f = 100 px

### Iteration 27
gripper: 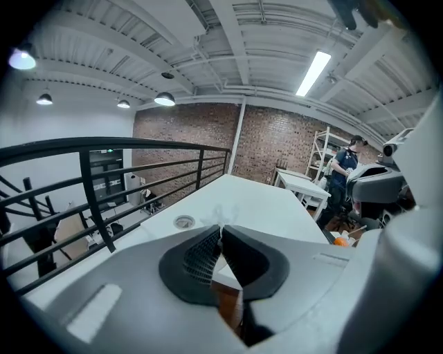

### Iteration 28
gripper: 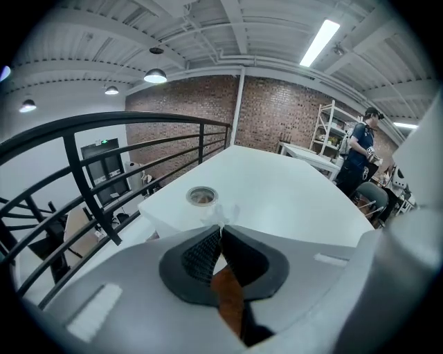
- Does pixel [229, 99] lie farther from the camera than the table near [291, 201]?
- Yep.
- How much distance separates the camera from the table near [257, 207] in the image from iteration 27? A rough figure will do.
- The depth is 0.5 metres.
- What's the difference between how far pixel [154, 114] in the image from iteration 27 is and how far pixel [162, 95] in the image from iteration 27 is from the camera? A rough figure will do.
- 1.9 metres.
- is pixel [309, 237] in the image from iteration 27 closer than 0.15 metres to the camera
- Nope.
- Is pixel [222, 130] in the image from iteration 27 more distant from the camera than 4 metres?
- Nope.
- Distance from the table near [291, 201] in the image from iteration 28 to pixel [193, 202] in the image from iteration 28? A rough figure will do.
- Estimated: 0.2 metres.
